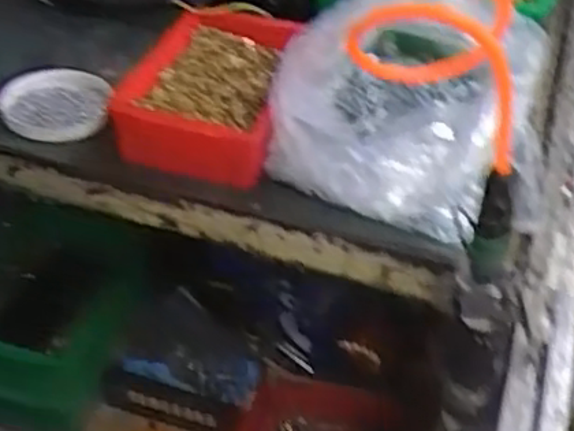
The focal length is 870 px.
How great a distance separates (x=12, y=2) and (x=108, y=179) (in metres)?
0.29

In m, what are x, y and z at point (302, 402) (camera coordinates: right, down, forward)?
(0.018, 0.211, 0.988)

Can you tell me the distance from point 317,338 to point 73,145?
0.40m

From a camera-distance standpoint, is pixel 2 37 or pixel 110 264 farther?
pixel 110 264

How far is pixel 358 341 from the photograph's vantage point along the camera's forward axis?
1012 millimetres

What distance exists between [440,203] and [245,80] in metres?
0.22

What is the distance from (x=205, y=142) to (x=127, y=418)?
18.59 inches

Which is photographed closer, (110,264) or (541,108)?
(541,108)

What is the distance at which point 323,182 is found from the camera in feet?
2.25

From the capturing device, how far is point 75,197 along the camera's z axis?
29.00 inches

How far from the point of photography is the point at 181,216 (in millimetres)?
711

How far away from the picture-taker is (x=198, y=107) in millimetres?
759

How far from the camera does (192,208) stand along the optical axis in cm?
70.3

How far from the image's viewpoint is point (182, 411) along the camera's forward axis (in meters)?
1.01

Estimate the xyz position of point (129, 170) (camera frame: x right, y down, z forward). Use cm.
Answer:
(-13.2, -3.8, 72.6)

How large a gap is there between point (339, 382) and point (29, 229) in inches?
18.27

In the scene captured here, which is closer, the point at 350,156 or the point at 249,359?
the point at 350,156

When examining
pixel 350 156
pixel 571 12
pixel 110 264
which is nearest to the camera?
pixel 350 156

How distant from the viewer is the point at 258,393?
3.276 feet

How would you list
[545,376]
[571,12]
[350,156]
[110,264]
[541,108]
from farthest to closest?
[110,264], [571,12], [541,108], [350,156], [545,376]

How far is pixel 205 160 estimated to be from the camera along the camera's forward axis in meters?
0.71

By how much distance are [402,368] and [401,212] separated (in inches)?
13.57

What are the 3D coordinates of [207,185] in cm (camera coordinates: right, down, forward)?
(-6.7, -2.5, 72.5)
